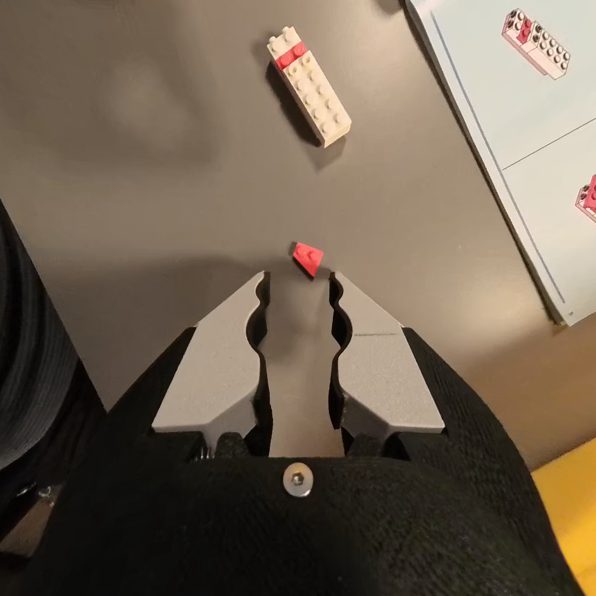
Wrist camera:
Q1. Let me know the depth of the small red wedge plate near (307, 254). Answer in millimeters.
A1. 152 millimeters.

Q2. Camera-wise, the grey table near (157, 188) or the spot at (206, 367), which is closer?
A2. The spot at (206, 367).

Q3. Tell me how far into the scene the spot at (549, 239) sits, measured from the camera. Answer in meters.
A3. 0.144 meters.

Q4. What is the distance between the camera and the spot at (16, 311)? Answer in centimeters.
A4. 19.0 centimeters.

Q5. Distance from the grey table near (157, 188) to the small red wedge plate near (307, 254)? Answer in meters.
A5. 0.097 meters.

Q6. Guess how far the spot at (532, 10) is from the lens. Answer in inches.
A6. 5.1 inches.

